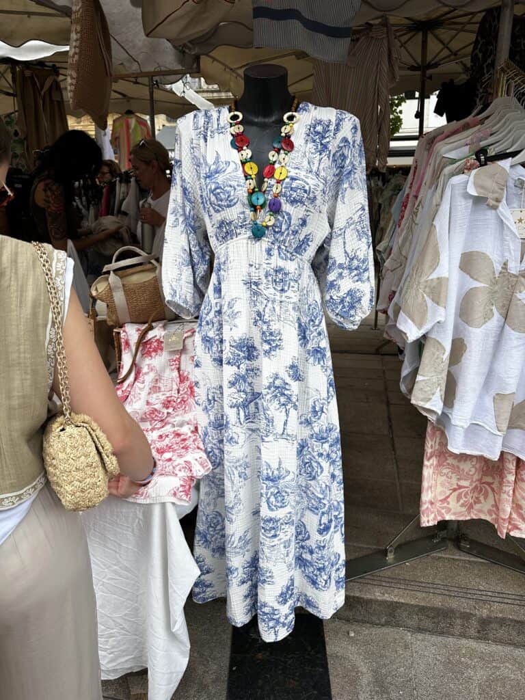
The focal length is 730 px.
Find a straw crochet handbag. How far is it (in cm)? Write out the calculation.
Location: (73, 432)
Edge pixels: (41, 245), (85, 509)
Size in the image = √((85 - 41)² + (509 - 245)²) = 268 px
Actual size ≈ 47.7 cm
Depth = focal length · actual size / size in the image = 730 · 47.7 / 268 = 129.9 cm
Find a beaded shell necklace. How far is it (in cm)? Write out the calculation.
Location: (267, 172)
Edge pixels: (262, 236), (294, 99)
Size in the image = √((294 - 262)² + (236 - 99)²) = 141 px
Actual size ≈ 36.2 cm
Depth = focal length · actual size / size in the image = 730 · 36.2 / 141 = 187.4 cm
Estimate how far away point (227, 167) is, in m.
1.89
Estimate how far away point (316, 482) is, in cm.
203.4
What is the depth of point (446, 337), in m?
2.03
